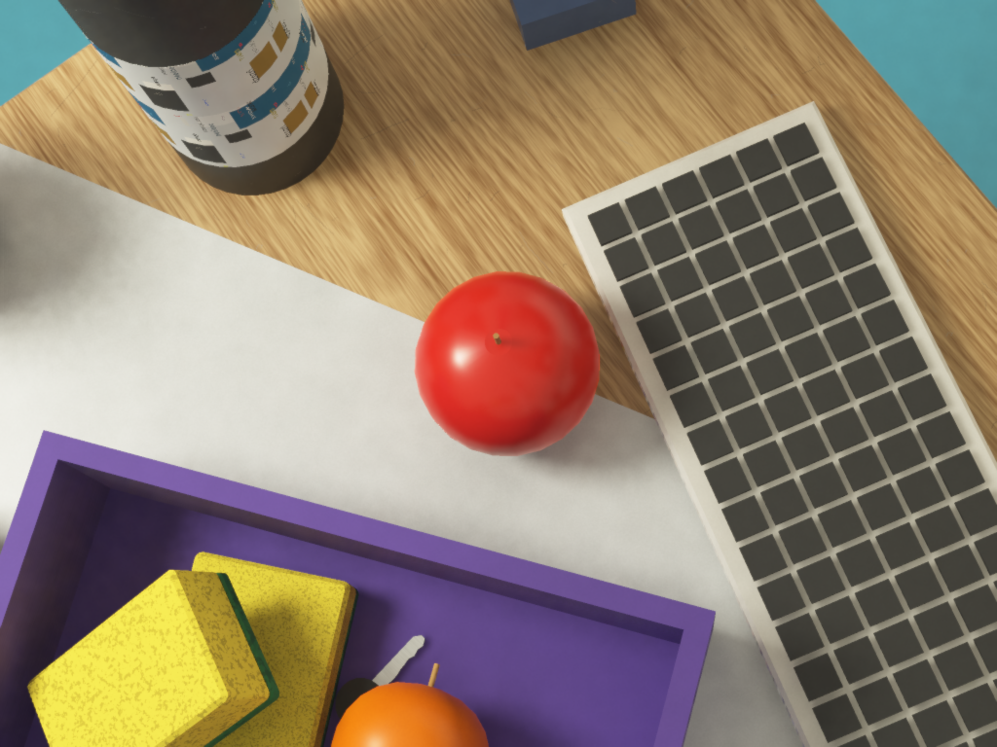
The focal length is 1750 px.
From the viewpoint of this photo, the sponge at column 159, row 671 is seventy-two centimetres away.
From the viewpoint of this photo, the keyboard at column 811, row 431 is seventy-nine centimetres away.
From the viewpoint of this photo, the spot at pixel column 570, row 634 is seventy-nine centimetres away.
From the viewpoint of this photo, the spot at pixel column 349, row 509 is eighty-two centimetres away.
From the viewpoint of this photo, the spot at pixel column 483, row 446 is seventy-seven centimetres away.
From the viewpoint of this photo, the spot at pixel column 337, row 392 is eighty-three centimetres away.
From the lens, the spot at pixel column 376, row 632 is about eighty centimetres away.
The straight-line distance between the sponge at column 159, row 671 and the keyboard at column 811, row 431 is thirty centimetres.
